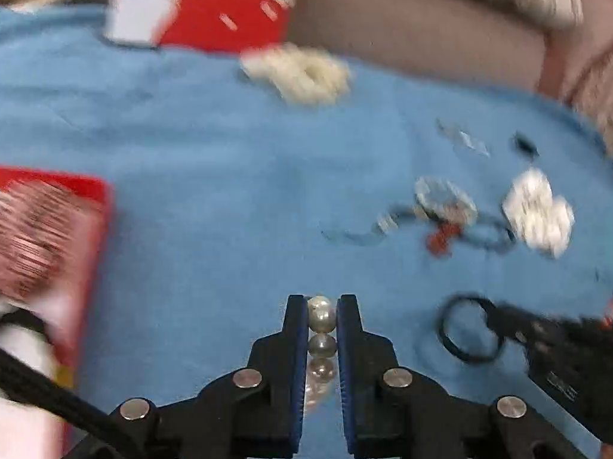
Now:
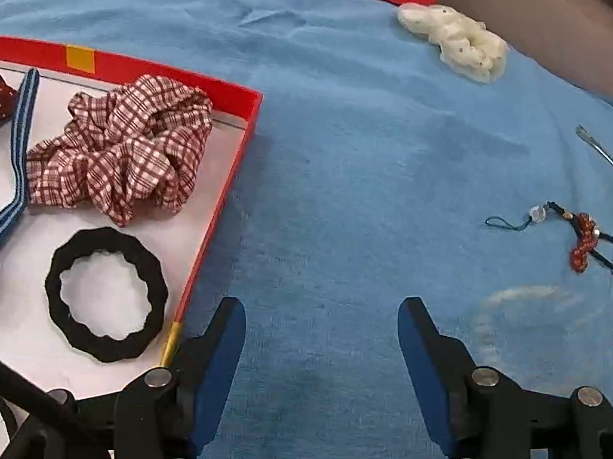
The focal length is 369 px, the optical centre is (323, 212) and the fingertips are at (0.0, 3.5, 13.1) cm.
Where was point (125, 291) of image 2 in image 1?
[34, 354]
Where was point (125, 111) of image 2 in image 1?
[9, 216]
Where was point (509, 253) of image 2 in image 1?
[362, 260]
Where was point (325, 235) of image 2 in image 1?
[182, 284]
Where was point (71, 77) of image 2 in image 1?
out of view
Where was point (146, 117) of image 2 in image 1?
[24, 218]
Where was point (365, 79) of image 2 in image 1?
[210, 137]
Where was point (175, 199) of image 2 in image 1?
[56, 278]
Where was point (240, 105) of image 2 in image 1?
[96, 193]
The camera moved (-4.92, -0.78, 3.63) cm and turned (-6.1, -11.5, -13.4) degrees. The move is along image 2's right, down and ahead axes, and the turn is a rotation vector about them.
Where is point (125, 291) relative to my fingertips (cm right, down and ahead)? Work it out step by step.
Match in image 1: (34, 354)
Lens distortion: too large to triangulate
Depth: about 13.7 cm
Right of the camera: about -8.4 cm
Down from the camera: about 3.4 cm
Offset = (right, down, depth) - fingertips = (-8.4, 3.4, 13.7) - (0.0, 3.5, 13.1) = (-8.4, -0.1, 0.6) cm
Is that point where the fingertips would close? no
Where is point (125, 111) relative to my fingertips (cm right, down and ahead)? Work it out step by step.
Match in image 1: (9, 216)
Lens distortion: too large to triangulate
Depth: about 14.9 cm
Right of the camera: about -9.2 cm
Down from the camera: about -4.7 cm
Offset = (right, down, depth) - fingertips = (-9.2, -4.7, 14.9) - (0.0, 3.5, 13.1) = (-9.2, -8.2, 1.8) cm
Is that point where the fingertips would close? no
